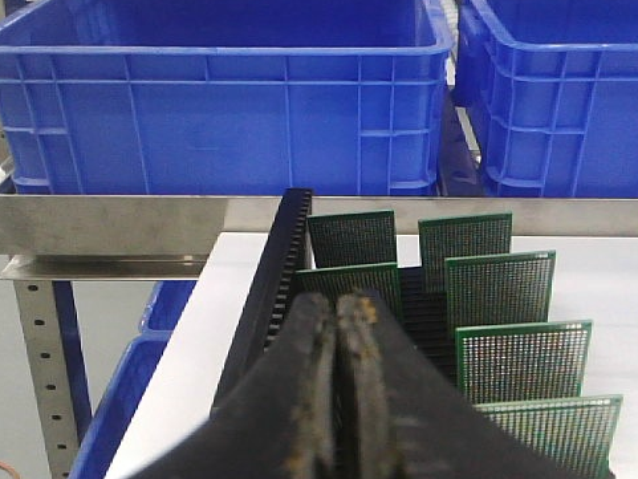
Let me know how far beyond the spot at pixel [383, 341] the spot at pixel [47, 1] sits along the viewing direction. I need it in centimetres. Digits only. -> 57.5
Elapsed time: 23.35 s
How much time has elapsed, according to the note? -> The elapsed time is 23.35 s.
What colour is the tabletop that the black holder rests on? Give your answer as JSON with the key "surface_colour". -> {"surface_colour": "white"}
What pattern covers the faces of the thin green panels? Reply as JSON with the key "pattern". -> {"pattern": "fine grid"}
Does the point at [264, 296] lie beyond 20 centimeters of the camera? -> Yes.
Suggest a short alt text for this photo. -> Green panels in a black holder near blue bins
